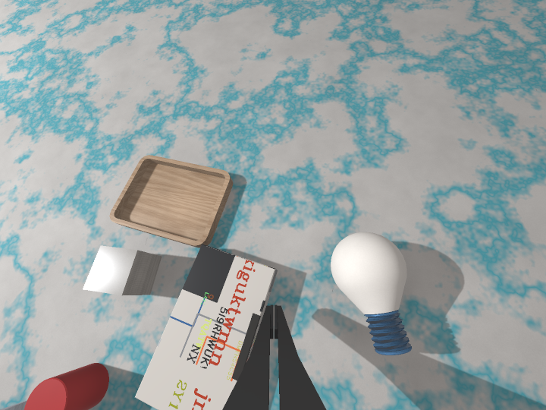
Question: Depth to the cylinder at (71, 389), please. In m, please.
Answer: approximately 0.165 m

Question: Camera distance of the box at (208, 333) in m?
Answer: approximately 0.181 m

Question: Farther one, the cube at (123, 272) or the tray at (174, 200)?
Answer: the tray

